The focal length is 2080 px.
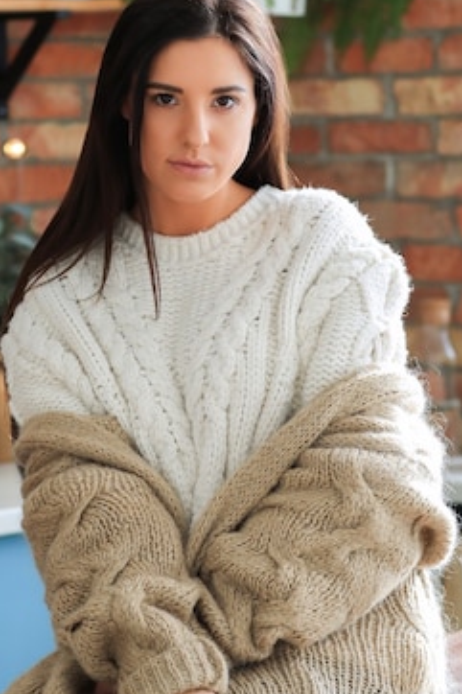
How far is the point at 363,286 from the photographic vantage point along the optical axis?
2056 mm

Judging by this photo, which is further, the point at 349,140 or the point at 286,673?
the point at 349,140

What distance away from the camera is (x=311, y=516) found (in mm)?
1939

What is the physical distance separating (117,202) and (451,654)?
2.49 ft

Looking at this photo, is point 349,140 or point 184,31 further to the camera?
point 349,140

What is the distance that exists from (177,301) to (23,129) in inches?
72.7

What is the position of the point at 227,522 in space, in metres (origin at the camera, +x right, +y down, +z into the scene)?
(0.00, 0.17, 1.99)

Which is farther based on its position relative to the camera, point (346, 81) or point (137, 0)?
point (346, 81)

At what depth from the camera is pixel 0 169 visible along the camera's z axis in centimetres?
387

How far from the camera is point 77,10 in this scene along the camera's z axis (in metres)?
3.73

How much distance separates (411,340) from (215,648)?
1.85 m

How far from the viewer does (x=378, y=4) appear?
3.73m

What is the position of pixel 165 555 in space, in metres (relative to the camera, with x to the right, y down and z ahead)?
(-0.06, 0.20, 1.96)

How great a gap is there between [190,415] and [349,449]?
0.19 m

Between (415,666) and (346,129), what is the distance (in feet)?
6.67

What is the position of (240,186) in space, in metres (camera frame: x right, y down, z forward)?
(0.01, -0.17, 2.17)

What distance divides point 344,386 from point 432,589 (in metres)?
0.23

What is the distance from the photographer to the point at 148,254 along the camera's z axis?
213 cm

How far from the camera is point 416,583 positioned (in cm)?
201

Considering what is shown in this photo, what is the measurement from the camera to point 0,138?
12.7 feet

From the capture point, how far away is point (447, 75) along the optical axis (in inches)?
146
